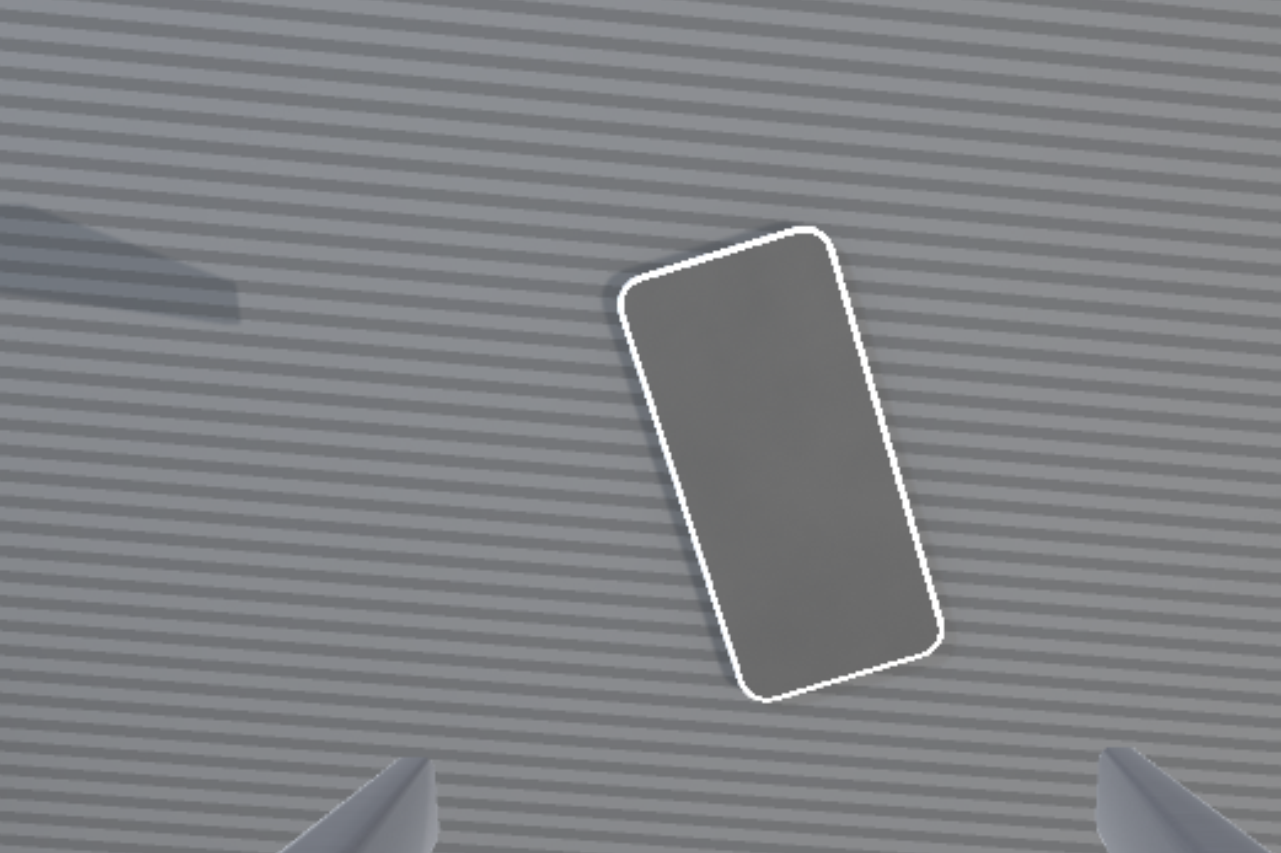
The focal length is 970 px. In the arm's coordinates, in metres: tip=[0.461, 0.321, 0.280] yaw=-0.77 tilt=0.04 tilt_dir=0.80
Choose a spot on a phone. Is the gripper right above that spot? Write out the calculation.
Phone: at (783, 463)
Spot straight below the gripper: (765, 483)
Offset right in the picture ≈ 0.005 m
Offset up in the picture ≈ 0.006 m
Picture right, in the arm's axes = (cos(yaw), sin(yaw)) = (cos(-0.77), sin(-0.77)) = (0.718, -0.696)
Picture up, in the arm's axes = (-sin(yaw), cos(yaw)) = (0.696, 0.718)
Move = offset right × picture right + offset up × picture up = 0.005 × (0.718, -0.696) + 0.006 × (0.696, 0.718) = (0.008, 0.001) m
New position = tip + move = (0.461, 0.321) + (0.008, 0.001) = (0.469, 0.322) m
Length of the move = √(0.008² + 0.001²) = 0.008 m
Lined up (within 0.02 m)? 0.008 < 0.02, so yes
